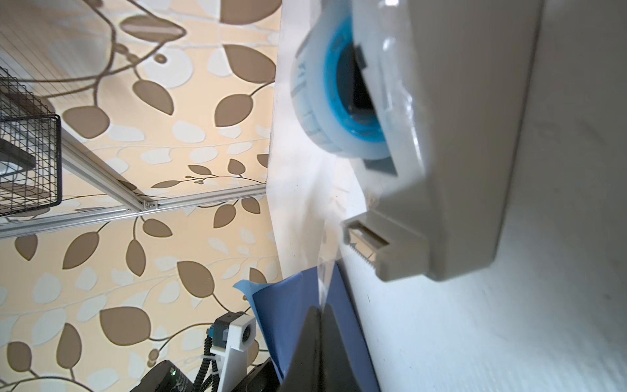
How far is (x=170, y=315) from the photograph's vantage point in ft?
2.257

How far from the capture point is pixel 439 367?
0.118 m

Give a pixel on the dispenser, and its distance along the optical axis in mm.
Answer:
[458,170], 66 mm

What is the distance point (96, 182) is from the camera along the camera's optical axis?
53.7cm

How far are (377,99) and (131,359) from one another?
3.058 feet

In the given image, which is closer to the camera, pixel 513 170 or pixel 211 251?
pixel 513 170

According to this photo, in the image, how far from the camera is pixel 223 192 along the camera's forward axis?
2.747 ft

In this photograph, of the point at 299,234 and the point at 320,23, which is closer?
the point at 320,23

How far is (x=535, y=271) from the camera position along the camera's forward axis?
7.1 cm

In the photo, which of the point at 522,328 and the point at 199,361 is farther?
the point at 199,361

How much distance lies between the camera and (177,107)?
443 millimetres

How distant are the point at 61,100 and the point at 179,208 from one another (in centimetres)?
48.4

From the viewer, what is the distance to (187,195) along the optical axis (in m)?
0.793

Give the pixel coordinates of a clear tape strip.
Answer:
(324, 274)

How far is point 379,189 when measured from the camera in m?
0.094

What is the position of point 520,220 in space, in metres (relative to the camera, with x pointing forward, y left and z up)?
(0.073, -0.066, -0.009)

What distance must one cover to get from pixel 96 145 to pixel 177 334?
21.60 inches

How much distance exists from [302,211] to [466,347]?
27.1 cm

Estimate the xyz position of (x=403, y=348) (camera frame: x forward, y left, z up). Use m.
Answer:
(0.148, -0.056, -0.100)
